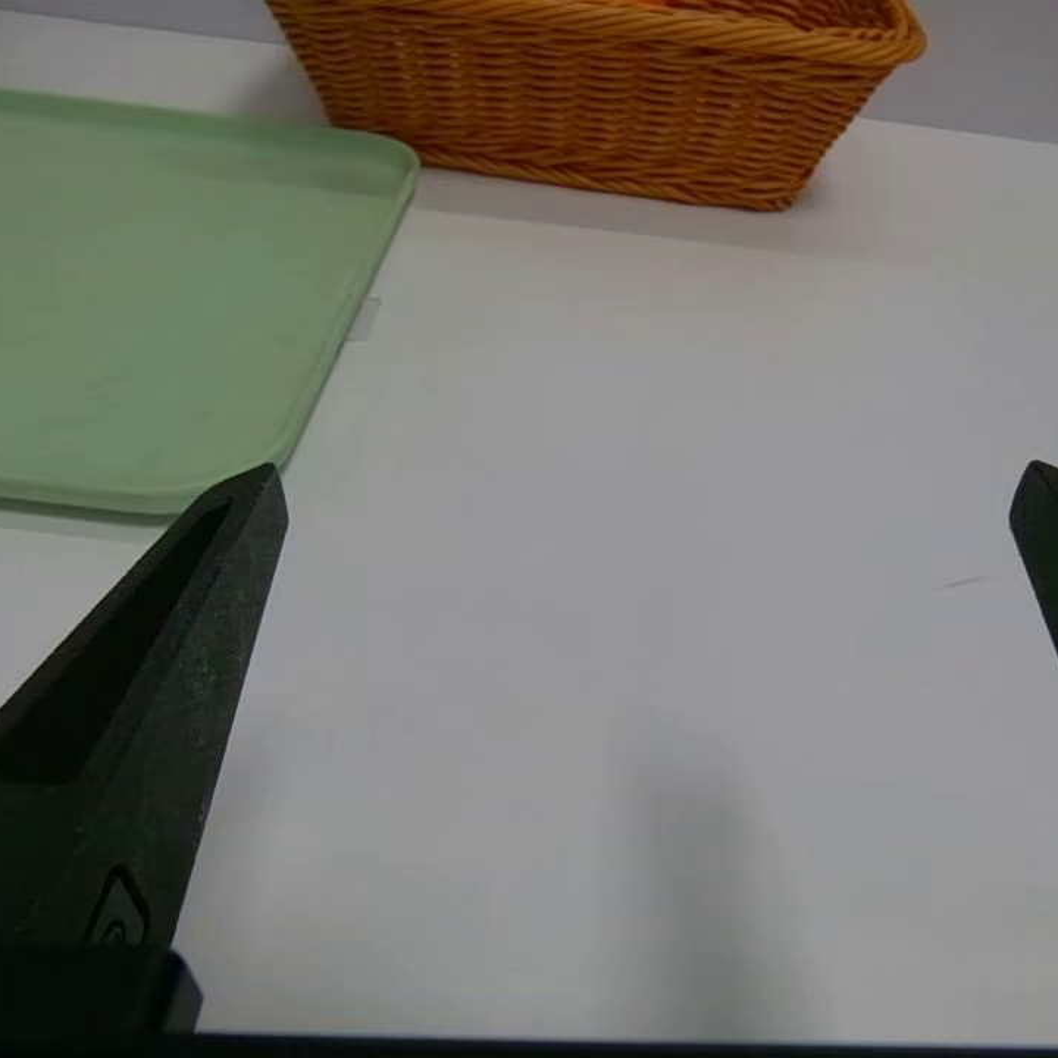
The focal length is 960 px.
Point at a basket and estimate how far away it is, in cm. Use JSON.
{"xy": [682, 100], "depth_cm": 40.7}
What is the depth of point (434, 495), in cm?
27.9
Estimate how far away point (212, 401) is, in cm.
29.7
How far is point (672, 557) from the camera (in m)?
0.27
